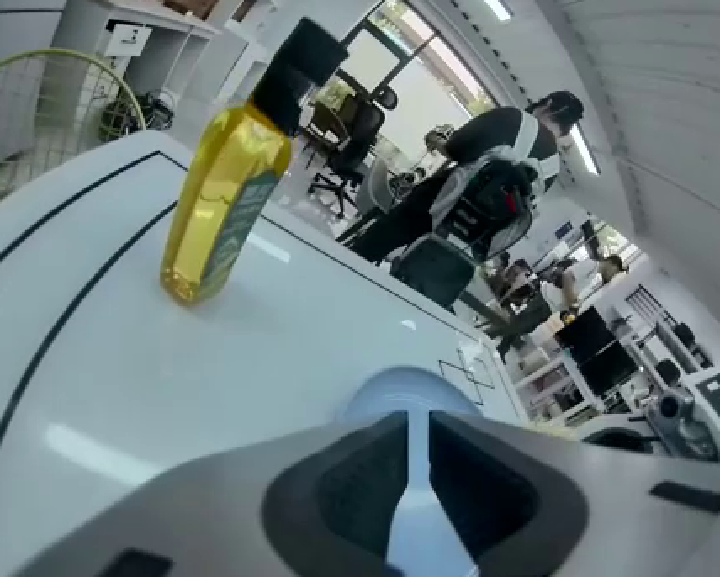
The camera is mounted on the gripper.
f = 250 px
[request] what is the distance from camera to the surface at (x=424, y=125) minus the distance to the surface at (x=344, y=157)
[A] 2.8 ft
[B] 4.4 ft
[reply] [B]
[request] How far off is the surface at (x=330, y=216) from whoever took this picture?
[A] 4.0 ft
[B] 16.0 ft
[C] 8.0 ft
[D] 2.0 ft
[reply] [C]
[request] depth check: the surface at (x=291, y=241) vs the surface at (x=207, y=142), which is farther
[A] the surface at (x=207, y=142)
[B] the surface at (x=291, y=241)
[reply] [B]
[request] Could you estimate how far the surface at (x=495, y=84) is from the camera?
[A] 5.7 ft
[B] 9.9 ft
[reply] [B]
[request] In three-dimensional space, how far apart are the surface at (x=291, y=241) and the surface at (x=330, y=216)?
[A] 5.0 ft
[B] 10.3 ft
[C] 7.2 ft
[D] 14.8 ft
[reply] [C]
[request] Let me know the depth of the surface at (x=308, y=145).
[A] 10.1 ft
[B] 4.6 ft
[C] 22.1 ft
[reply] [A]
[request] Taking depth into account, what's the distance between the surface at (x=344, y=157) and the surface at (x=424, y=125)?
[A] 0.8 ft
[B] 7.4 ft
[C] 3.6 ft
[D] 1.7 ft
[reply] [B]
